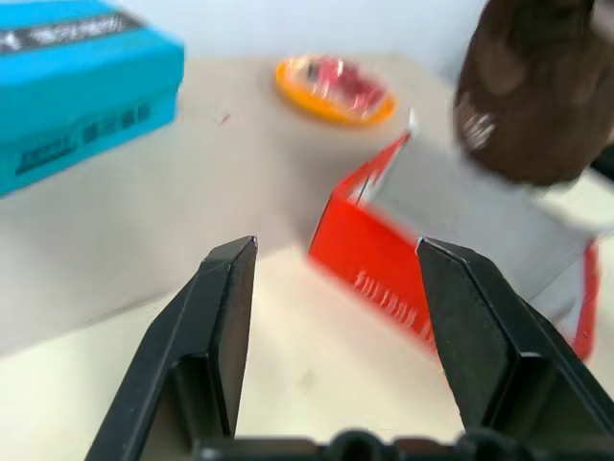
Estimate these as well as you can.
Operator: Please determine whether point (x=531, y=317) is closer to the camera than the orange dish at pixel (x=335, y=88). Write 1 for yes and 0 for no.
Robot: 1
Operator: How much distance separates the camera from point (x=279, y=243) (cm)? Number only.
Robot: 33
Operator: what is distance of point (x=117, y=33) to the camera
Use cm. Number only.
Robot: 34
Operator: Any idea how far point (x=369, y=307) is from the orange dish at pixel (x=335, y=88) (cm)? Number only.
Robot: 33
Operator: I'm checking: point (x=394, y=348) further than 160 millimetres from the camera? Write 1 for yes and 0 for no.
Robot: 1
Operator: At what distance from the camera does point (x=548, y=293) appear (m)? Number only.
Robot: 0.34
